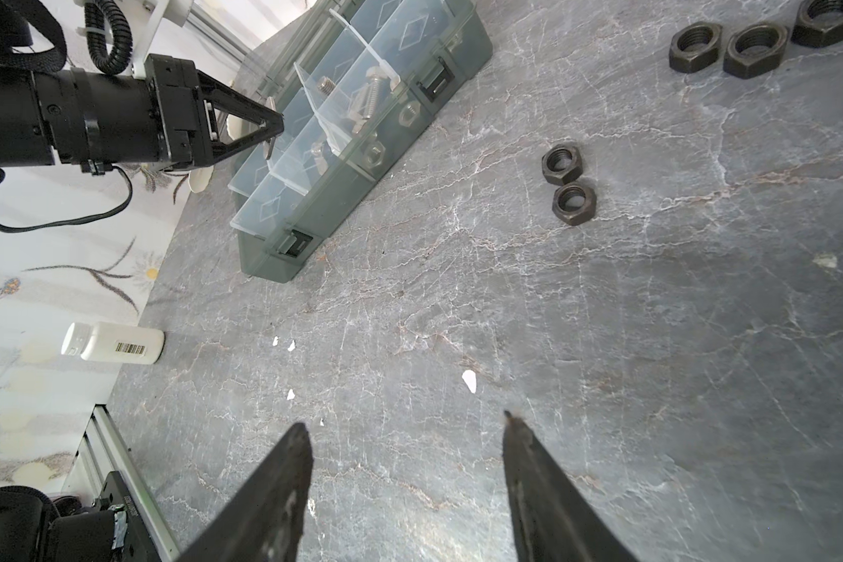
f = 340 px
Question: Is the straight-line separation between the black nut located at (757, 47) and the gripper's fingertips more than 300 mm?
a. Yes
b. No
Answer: b. No

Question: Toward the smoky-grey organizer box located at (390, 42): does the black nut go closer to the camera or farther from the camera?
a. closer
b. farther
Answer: b. farther

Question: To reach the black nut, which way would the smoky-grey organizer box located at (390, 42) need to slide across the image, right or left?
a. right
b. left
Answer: a. right

